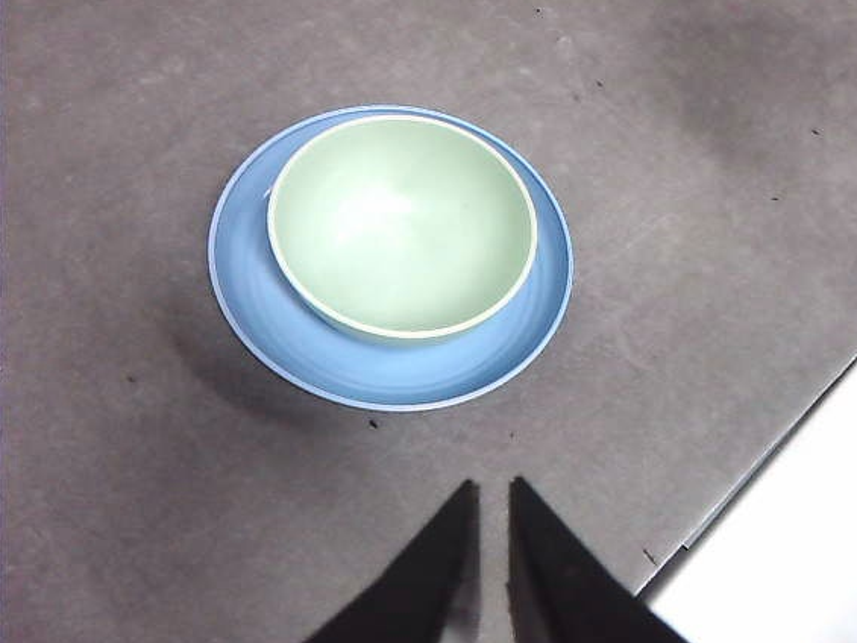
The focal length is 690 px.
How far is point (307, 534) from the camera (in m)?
0.335
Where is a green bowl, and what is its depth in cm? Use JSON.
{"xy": [404, 223], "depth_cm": 41.5}
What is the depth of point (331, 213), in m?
0.390
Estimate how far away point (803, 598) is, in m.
0.362
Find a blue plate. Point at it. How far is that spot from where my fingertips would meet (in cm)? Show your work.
Where the fingertips would meet: at (500, 499), depth ≈ 12.3 cm
Blue plate: at (348, 370), depth ≈ 36.6 cm
Forward = object depth - fingertip depth = 36.6 - 12.3 = 24.3 cm
Right of the fingertips ≈ -7.9 cm
Down from the fingertips ≈ -1.0 cm
Straight-line distance = √(forward² + right² + down²) = √(24.3² + (-7.9)² + (-1.0)²) = 25.6 cm
